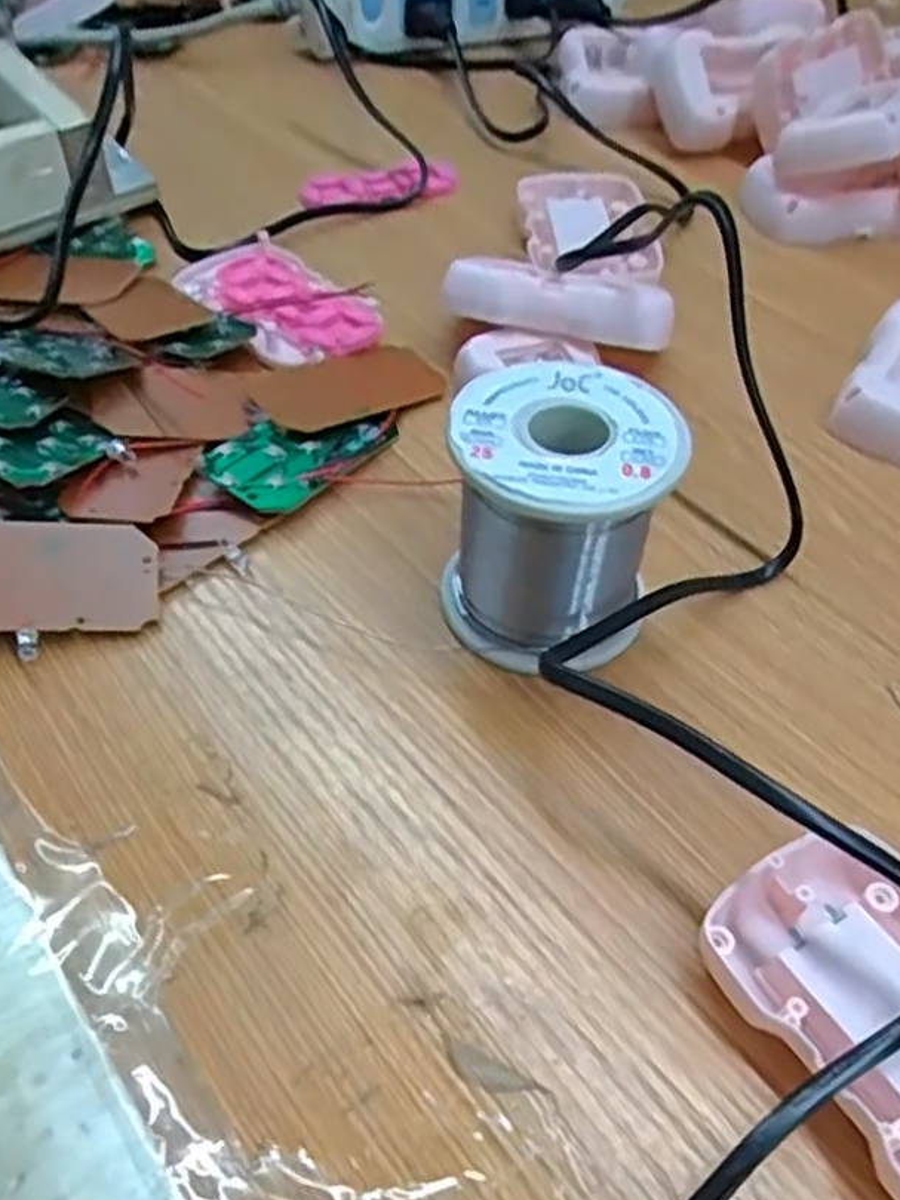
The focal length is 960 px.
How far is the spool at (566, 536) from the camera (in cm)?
27.5
